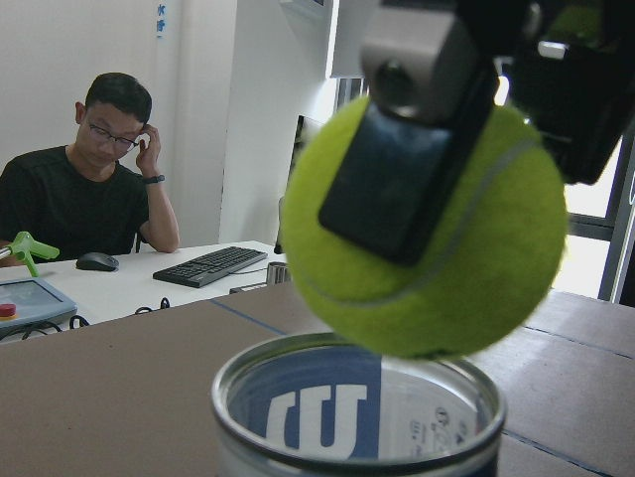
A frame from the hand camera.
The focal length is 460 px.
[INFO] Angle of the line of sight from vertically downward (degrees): 80°
